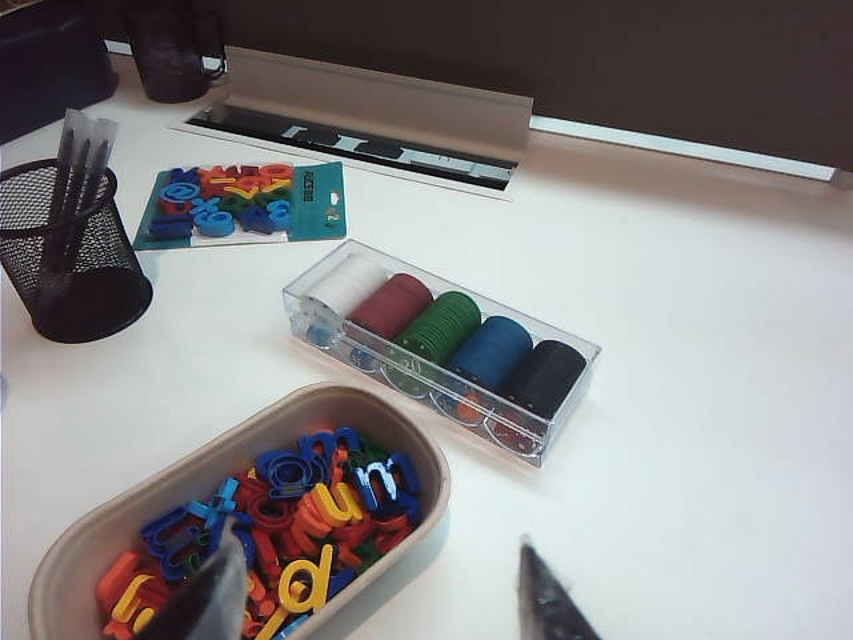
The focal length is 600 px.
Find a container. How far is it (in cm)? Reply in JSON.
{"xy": [65, 255], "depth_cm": 38.7}
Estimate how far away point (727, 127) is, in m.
0.61
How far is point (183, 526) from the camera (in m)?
0.30
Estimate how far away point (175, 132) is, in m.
0.67
